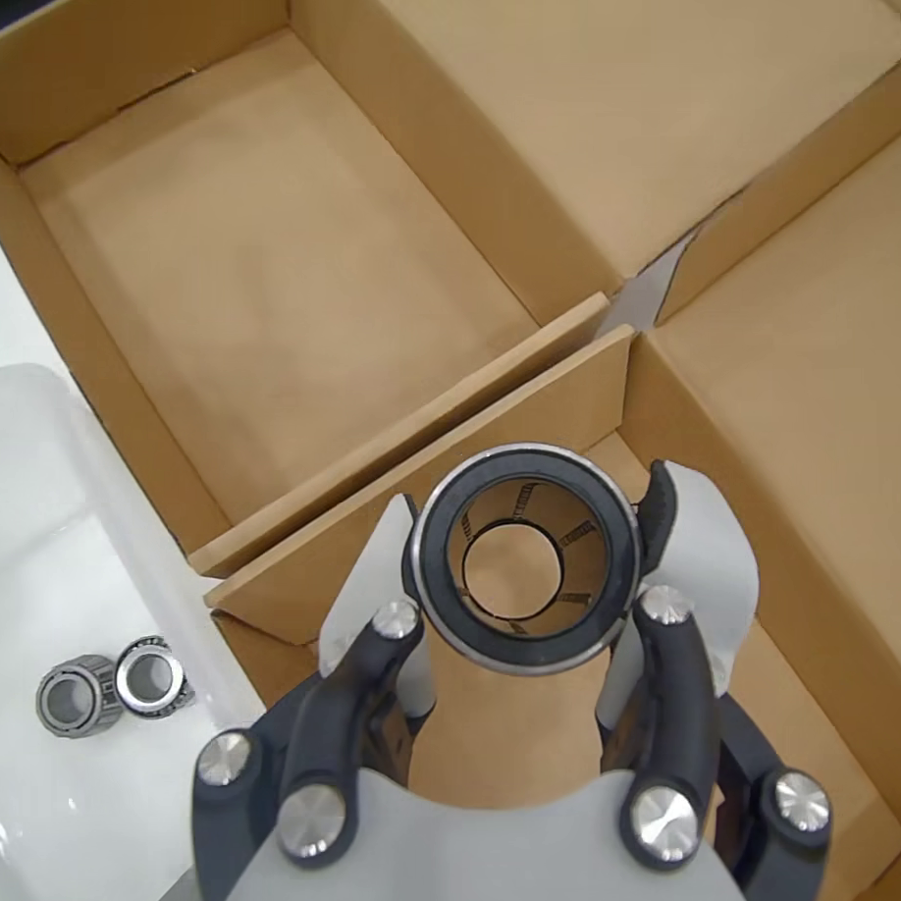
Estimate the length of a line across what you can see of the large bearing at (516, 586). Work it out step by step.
Real span: about 4.8 cm
Edge pixels: (491, 667), (559, 448)
Span in the image = sqrt((559 - 491)^2 + (667 - 448)^2) = 229 px
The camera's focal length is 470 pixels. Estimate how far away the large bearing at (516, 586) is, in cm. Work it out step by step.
Distance = focal length * real span / span in the image = 470 * 4.8 / 229 = 9.9 cm
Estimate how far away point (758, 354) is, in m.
0.185
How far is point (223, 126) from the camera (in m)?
0.274
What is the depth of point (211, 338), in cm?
25.3
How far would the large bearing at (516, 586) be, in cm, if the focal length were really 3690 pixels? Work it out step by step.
Distance = focal length * real span / span in the image = 3690 * 4.8 / 229 = 77.3 cm
